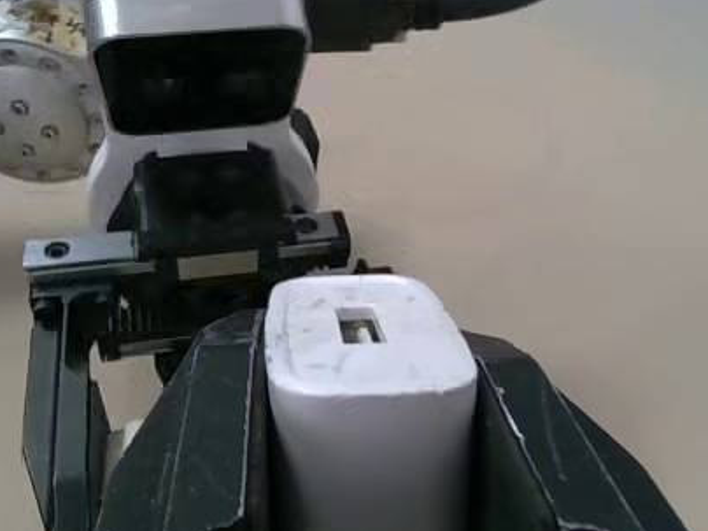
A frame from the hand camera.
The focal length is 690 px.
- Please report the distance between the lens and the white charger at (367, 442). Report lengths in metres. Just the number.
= 0.068
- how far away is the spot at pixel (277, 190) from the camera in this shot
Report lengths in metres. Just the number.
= 0.169
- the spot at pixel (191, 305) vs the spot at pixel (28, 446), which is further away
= spot at pixel (191, 305)
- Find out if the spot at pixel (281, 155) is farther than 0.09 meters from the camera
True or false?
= True
